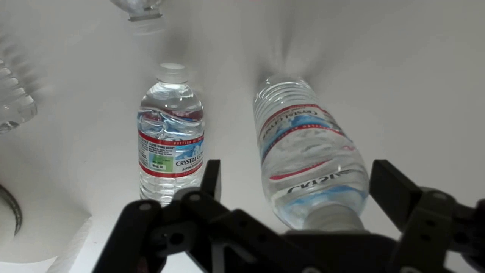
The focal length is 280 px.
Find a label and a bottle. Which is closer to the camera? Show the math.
Label: pixel (169, 158), depth ≈ 24.9 cm
Bottle: pixel (313, 173), depth ≈ 14.7 cm
Depths: 14.7 < 24.9
Closer to the camera: bottle
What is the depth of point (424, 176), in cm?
36.5
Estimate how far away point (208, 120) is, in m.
0.311
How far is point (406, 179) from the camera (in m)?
0.134
